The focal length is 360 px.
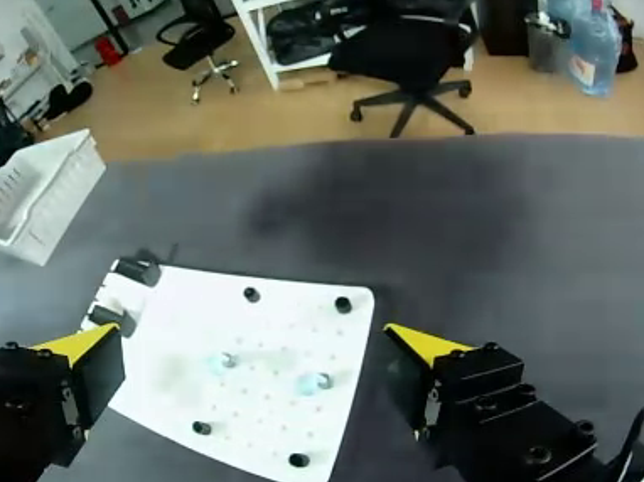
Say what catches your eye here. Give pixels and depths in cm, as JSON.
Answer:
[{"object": "board", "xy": [285, 430], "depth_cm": 22.9}, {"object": "box", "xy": [42, 196], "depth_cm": 40.7}]

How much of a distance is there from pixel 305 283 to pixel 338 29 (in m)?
1.405

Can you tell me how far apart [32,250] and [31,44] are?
4.944 metres

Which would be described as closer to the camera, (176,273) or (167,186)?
(176,273)

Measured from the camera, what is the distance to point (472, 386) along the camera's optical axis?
7.4 cm

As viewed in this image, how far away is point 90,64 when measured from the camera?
377.8 cm

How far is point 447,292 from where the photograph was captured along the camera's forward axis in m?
0.266

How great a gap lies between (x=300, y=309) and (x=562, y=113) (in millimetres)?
1631

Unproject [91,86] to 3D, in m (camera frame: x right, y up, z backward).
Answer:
(-2.783, 1.883, -3.420)

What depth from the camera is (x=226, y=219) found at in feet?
1.238

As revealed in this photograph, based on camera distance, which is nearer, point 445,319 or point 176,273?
point 445,319

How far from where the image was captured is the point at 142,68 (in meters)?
3.109

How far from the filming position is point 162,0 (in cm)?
312.0

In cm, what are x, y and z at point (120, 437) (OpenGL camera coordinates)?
(-17.1, -18.5, -25.0)

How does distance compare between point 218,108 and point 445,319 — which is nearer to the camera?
point 445,319

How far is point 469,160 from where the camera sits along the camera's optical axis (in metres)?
0.333

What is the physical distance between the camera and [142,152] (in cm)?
201.6

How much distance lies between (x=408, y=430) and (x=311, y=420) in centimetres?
6.8
